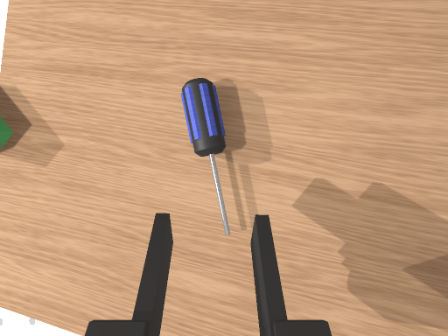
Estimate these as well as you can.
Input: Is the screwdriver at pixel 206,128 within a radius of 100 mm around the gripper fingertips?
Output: Yes.
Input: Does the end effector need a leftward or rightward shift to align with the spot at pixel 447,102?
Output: right
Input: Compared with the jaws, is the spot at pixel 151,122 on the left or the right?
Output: left
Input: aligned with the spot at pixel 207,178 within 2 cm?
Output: No.
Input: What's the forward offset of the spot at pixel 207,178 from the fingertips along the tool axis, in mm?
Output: 67
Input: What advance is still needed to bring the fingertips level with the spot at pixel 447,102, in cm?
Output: 6.9
